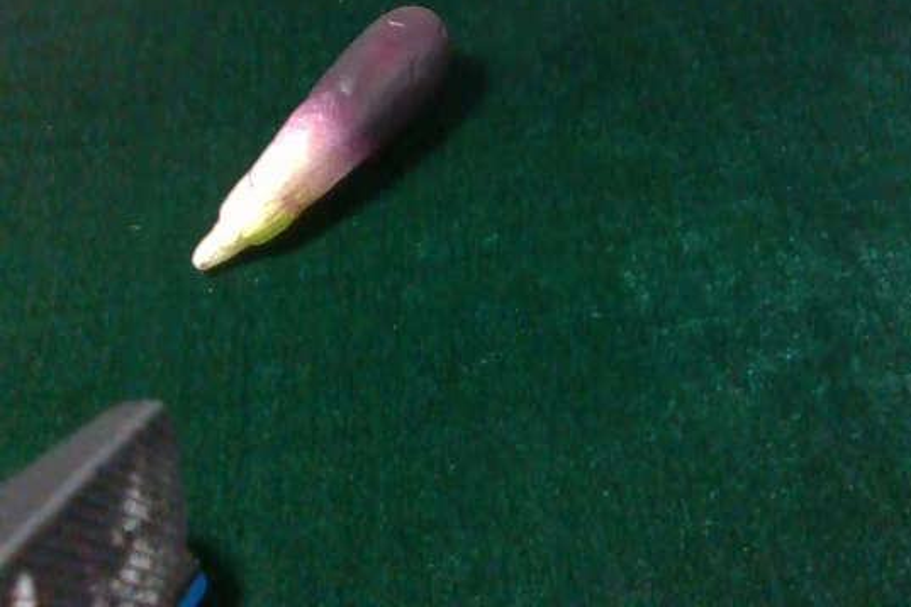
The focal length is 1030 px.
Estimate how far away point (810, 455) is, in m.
0.41
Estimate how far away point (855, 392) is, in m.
0.43
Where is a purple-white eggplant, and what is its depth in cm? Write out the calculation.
Position in the image: (326, 133)
Edge pixels: (213, 267), (438, 17)
Size in pixels = sqrt((438 - 213)^2 + (267 - 17)^2) = 336 px
Real size: about 16.5 cm
Depth = focal length * real size / size in pixels = 1030 * 16.5 / 336 = 50.6 cm
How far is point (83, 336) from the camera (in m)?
0.45
